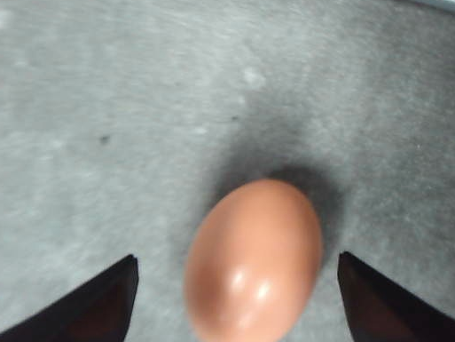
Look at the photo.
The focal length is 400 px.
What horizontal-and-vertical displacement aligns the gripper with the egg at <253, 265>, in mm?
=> 4 mm right and 2 mm up should do it.
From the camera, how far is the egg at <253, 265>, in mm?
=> Approximately 120 mm.
